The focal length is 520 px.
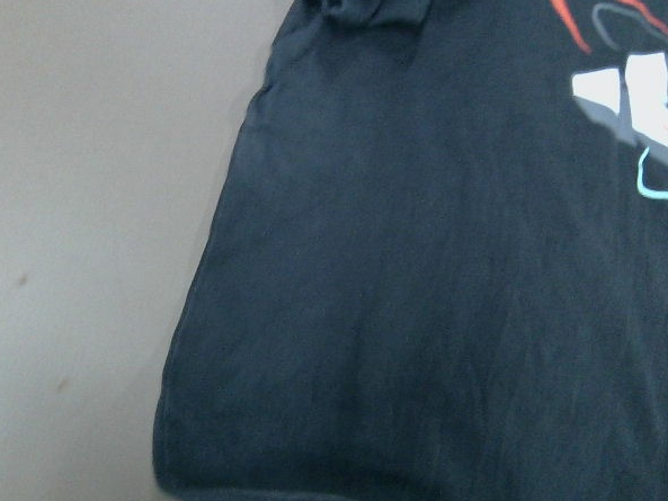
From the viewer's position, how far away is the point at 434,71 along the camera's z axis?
0.297m

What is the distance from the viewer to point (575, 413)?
0.843 ft

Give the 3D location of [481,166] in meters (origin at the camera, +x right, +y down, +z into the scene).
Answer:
(0.080, -0.046, 0.288)

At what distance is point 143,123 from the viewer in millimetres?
233

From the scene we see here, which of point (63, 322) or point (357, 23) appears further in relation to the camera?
point (357, 23)

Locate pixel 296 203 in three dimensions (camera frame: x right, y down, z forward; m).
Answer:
(-0.018, -0.023, 0.256)

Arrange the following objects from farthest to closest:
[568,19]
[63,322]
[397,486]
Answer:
[568,19] > [397,486] > [63,322]

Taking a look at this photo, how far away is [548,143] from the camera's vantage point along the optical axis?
303 millimetres

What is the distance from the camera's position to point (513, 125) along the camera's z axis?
0.980ft

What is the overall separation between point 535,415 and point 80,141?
0.242m

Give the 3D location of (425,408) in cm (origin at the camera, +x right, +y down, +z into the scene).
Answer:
(4.3, 7.4, 24.4)

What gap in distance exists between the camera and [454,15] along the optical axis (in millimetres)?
308

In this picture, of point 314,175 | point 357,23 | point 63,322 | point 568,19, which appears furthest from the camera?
point 568,19

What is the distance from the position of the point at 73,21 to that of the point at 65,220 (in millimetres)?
90

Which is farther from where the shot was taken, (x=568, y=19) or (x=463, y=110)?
(x=568, y=19)

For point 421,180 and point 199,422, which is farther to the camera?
point 421,180

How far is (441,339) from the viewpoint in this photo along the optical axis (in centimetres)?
25.6

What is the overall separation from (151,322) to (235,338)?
0.037 metres

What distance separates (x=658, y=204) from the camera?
1.041 feet

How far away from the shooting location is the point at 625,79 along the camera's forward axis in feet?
1.099

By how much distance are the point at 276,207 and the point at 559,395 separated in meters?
0.166

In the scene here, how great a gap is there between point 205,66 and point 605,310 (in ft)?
0.786
